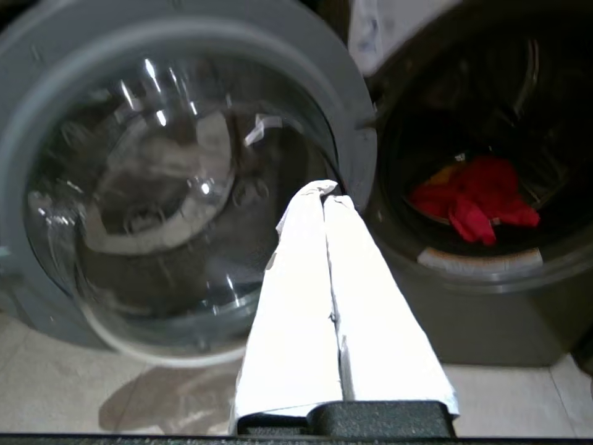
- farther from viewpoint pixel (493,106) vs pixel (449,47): pixel (493,106)
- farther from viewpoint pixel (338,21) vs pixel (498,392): pixel (498,392)
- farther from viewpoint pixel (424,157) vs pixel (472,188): pixel (424,157)
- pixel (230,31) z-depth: 41 cm
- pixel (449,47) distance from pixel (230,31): 32 cm
